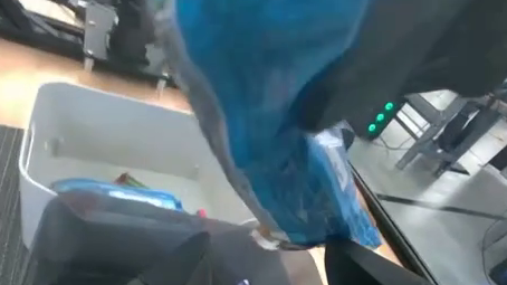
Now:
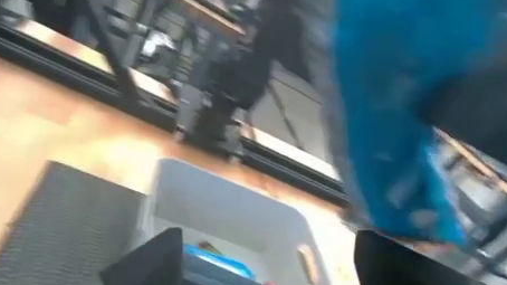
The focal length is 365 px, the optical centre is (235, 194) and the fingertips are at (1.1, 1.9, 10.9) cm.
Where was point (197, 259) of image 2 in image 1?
[107, 197]
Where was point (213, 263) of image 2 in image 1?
[130, 198]
